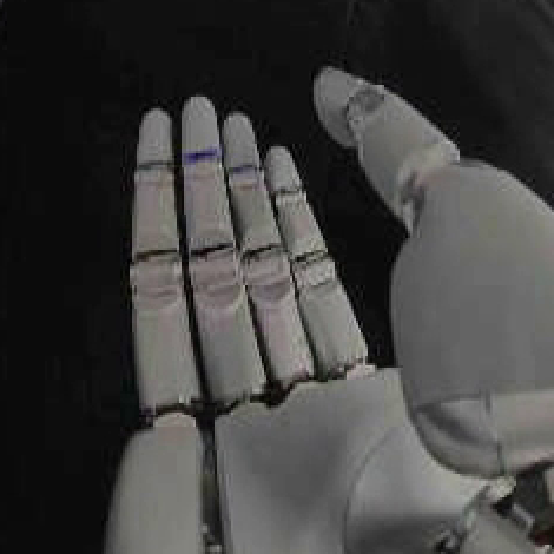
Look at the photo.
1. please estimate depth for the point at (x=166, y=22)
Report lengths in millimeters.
483 millimeters
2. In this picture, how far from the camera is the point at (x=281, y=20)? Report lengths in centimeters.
52.4 centimeters
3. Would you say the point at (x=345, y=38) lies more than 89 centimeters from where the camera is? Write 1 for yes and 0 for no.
0
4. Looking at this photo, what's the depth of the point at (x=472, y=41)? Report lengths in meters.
0.607 meters
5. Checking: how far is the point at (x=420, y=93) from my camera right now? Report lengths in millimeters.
588 millimeters
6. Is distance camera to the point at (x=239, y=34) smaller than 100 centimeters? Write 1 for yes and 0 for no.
1
